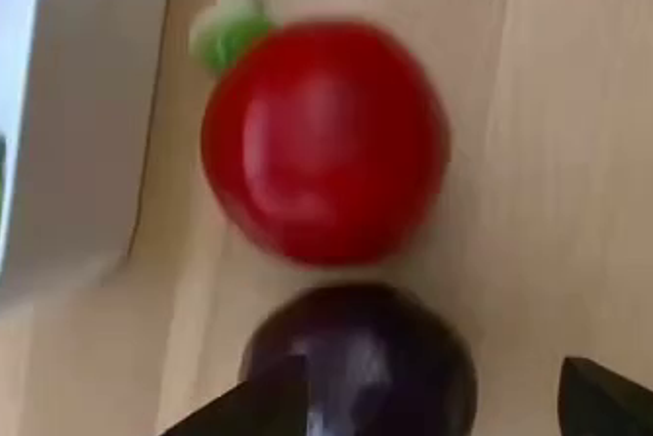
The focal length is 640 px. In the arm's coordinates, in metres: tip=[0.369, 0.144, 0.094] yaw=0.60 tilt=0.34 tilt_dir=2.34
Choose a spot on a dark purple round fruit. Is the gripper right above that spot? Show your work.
Dark purple round fruit: at (376, 392)
Where the gripper would land: (434, 337)
Gap right in the image ≈ -0.015 m
Gap up in the image ≈ -0.014 m
Image right, in the arm's axes = (cos(yaw), sin(yaw)) = (cos(0.60), sin(0.60)) = (0.825, 0.565)
Image up, in the arm's axes = (-sin(yaw), cos(yaw)) = (-0.565, 0.825)
Move = gap right × image right + gap up × image up = -0.015 × (0.825, 0.565) + (-0.014) × (-0.565, 0.825) = (-0.004, -0.020) m
Target = tip + move = (0.369, 0.144) + (-0.004, -0.020) = (0.365, 0.124) m
Length of the move = √((-0.004)² + (-0.020)²) = 0.02040 m
Lined up (within 0.02 m)? 0.02040 ≥ 0.02, so no
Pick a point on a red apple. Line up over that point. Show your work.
Red apple: at (321, 143)
Where the gripper would land: (434, 337)
Gap right in the image ≈ -0.028 m
Gap up in the image ≈ 0.049 m
Image right, in the arm's axes = (cos(yaw), sin(yaw)) = (cos(0.60), sin(0.60)) = (0.825, 0.565)
Image up, in the arm's axes = (-sin(yaw), cos(yaw)) = (-0.565, 0.825)
Move = gap right × image right + gap up × image up = -0.028 × (0.825, 0.565) + 0.049 × (-0.565, 0.825) = (-0.051, 0.025) m
Target = tip + move = (0.369, 0.144) + (-0.051, 0.025) = (0.318, 0.169) m
Length of the move = √((-0.051)² + 0.025²) = 0.057 m
Already lined up (within 0.02 m)? 0.057 ≥ 0.02, so no
